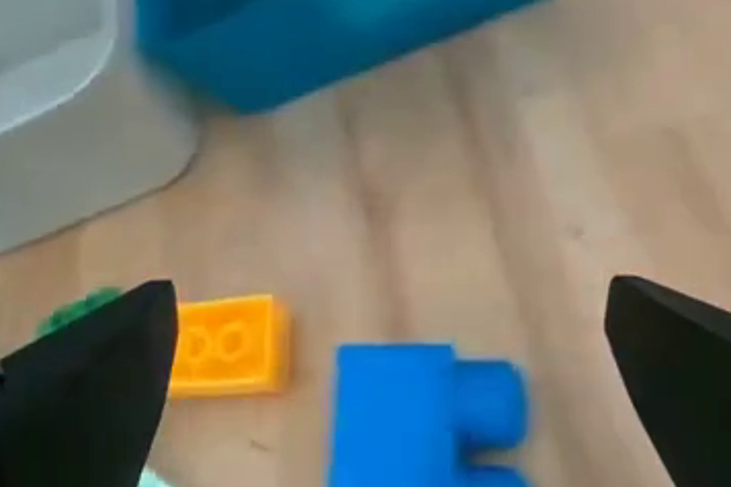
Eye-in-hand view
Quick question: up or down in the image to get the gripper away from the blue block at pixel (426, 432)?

up

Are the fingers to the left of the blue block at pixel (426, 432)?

yes

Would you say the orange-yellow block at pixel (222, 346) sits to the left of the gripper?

yes

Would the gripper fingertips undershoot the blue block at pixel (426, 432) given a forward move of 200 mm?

no

